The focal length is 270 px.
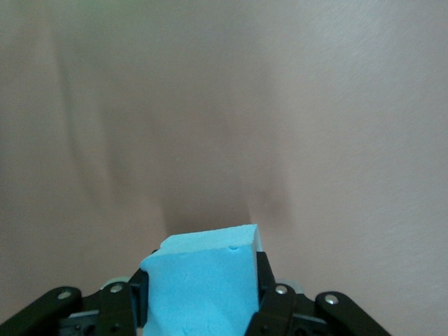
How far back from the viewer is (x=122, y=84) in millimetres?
249

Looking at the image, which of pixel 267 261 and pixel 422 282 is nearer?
pixel 267 261

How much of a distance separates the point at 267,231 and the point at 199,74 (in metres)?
0.140

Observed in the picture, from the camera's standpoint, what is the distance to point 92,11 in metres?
0.257

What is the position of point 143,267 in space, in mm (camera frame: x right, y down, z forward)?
(-39, 45, 126)

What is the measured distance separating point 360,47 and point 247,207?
14.3cm

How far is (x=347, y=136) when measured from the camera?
0.195 metres

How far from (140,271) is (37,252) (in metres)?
0.217

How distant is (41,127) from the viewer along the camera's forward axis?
27.7cm

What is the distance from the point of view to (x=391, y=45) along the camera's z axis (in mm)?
186

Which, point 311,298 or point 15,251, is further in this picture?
point 15,251

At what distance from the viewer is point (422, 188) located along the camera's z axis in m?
0.182

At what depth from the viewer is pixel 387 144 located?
0.188m

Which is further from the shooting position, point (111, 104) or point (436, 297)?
point (111, 104)

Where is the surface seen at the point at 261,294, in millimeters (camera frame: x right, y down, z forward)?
(16, 56, 122)

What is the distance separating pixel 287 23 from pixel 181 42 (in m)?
0.089

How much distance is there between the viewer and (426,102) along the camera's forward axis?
181 millimetres
